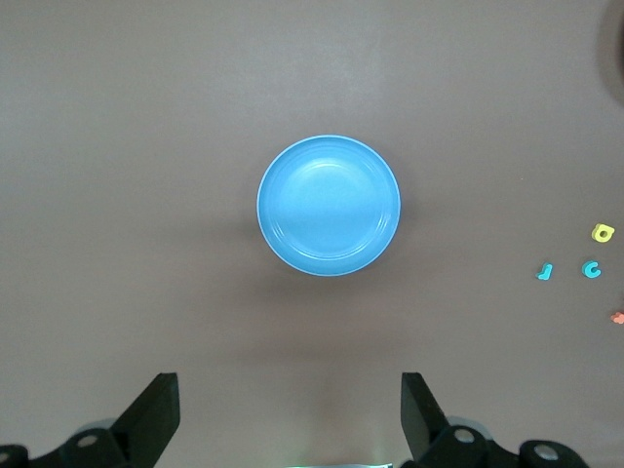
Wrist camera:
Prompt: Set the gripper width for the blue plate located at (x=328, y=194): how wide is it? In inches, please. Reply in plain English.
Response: Measured across, the blue plate located at (x=328, y=194) comes to 7.7 in.

